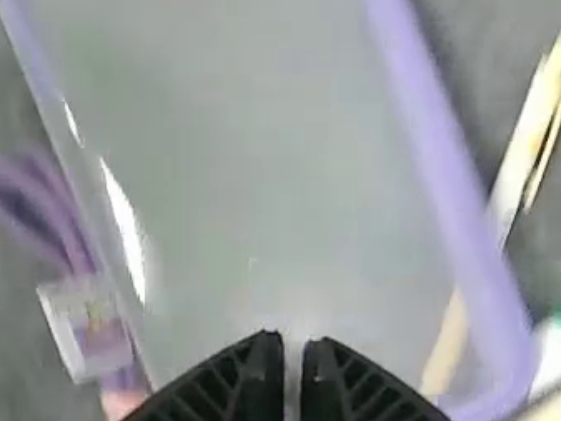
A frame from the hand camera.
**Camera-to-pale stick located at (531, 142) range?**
26.1 cm

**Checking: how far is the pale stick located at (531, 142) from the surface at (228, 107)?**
10.8 cm

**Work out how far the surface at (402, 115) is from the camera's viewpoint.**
26.6 cm

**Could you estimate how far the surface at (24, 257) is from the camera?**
27.4 cm

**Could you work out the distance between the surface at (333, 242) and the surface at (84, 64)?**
10.6 cm

